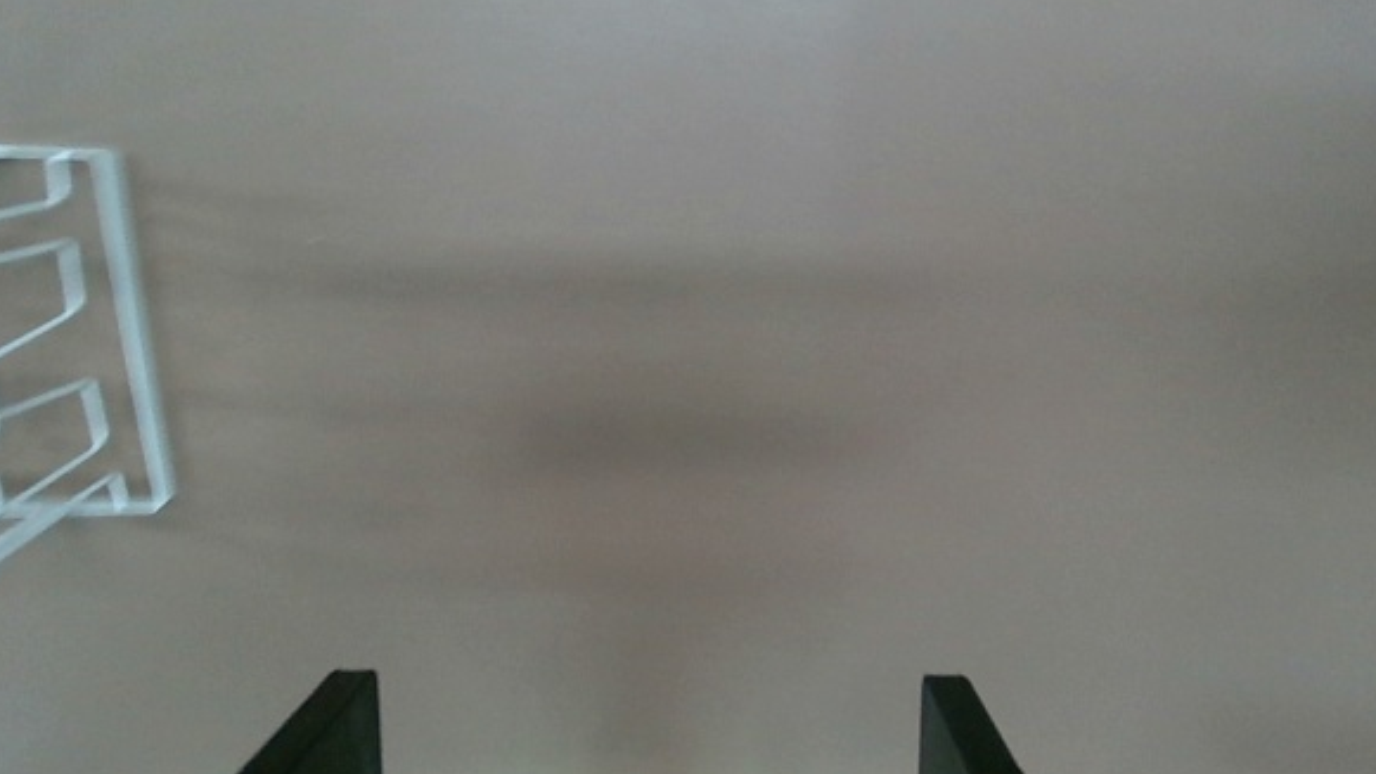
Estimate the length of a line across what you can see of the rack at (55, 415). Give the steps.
True span ≈ 23.4 cm
Opposite edges: (60, 147), (60, 519)
Span in pixels = 519 - 147 = 372 px
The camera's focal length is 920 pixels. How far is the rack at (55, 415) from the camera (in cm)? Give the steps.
Depth = focal length * true span / span in pixels = 920 * 23.4 / 372 = 57.9 cm
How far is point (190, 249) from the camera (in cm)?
55.5
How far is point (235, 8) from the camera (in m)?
0.516
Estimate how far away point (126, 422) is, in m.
0.584
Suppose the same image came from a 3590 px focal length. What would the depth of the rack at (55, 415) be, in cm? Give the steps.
Depth = focal length * true span / span in pixels = 3590 * 23.4 / 372 = 225.8 cm
